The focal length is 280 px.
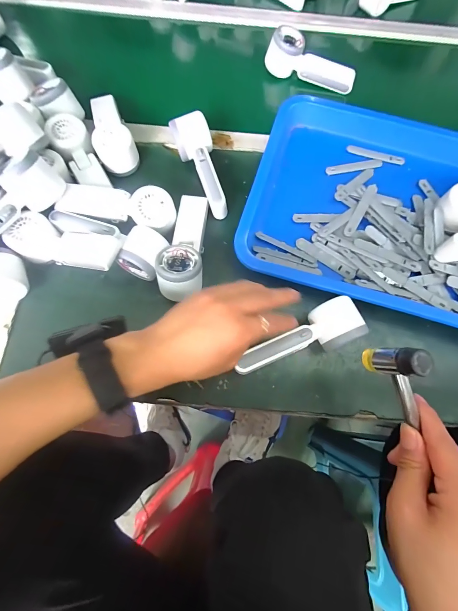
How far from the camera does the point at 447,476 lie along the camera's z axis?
0.685ft

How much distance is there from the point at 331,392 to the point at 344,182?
332mm

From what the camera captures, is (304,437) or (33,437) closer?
(33,437)

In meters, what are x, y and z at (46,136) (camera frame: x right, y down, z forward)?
(-0.259, -0.240, 0.402)

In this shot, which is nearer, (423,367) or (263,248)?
(423,367)

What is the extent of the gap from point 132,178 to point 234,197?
169 mm

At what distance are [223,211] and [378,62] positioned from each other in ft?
5.235

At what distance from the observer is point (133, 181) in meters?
0.457

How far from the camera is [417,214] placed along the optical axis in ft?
1.433

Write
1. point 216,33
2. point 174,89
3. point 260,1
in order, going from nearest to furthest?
point 260,1 < point 216,33 < point 174,89

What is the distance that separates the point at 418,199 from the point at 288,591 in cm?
53.4

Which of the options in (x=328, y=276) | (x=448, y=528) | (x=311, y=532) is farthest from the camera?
(x=328, y=276)

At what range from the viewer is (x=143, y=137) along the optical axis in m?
0.475

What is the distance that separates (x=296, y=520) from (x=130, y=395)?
21.7 cm

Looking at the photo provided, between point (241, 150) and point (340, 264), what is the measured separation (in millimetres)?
260

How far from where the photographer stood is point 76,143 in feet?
1.392

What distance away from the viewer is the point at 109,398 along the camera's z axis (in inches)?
9.07

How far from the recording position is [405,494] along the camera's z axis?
0.721 feet

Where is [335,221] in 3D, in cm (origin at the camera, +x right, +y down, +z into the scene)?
(16.1, -12.7, 42.8)

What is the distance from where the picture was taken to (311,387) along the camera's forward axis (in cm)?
36.0

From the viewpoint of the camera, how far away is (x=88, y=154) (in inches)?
17.01

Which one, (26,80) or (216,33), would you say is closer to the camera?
(26,80)

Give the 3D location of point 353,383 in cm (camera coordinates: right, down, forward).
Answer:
(16.0, 10.0, 36.4)
